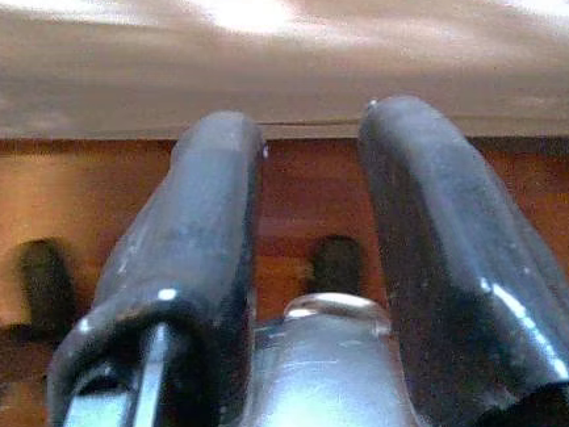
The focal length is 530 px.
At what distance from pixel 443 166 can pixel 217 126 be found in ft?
0.115

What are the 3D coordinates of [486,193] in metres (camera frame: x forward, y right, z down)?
(0.065, 0.025, -0.002)

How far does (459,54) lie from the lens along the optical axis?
10.82 inches

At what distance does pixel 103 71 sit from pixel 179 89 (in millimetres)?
43

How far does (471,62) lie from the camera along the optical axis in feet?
0.916

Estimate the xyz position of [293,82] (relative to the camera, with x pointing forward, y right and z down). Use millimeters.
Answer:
(303, 6, -76)

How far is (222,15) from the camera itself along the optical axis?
25.7cm

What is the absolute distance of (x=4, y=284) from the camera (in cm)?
71.6

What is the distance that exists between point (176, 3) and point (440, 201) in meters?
0.226

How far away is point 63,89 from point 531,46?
0.267 metres

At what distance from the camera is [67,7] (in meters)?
0.258

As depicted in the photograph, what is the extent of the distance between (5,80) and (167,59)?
102mm

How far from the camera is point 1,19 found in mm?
265

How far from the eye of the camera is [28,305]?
67.3 cm

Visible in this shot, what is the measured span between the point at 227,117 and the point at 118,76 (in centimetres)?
23.9

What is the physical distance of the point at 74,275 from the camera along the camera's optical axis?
70.2 centimetres

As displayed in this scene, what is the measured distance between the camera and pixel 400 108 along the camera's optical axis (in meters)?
0.084

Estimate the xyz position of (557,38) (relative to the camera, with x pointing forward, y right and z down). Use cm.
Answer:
(26.3, 14.2, -9.0)
